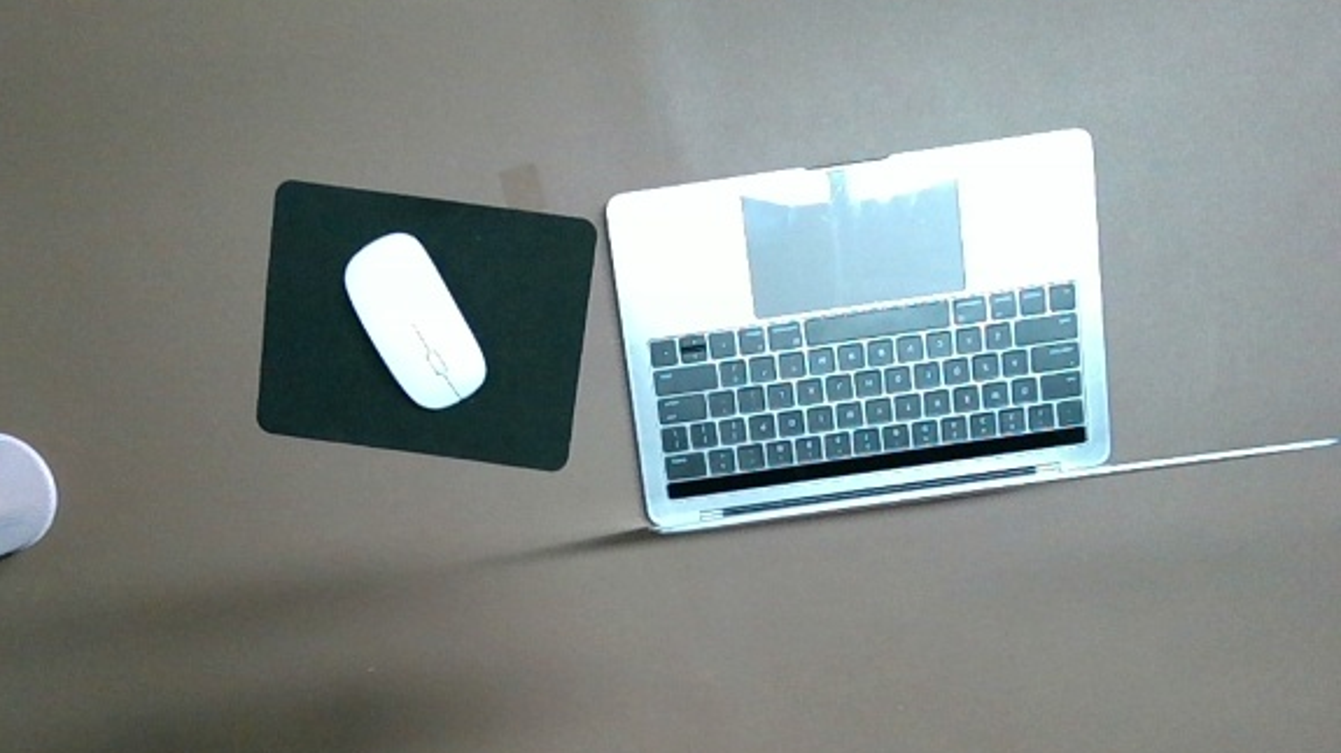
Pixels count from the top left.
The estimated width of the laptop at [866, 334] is 301 mm.
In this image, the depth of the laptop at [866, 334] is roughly 571 mm.
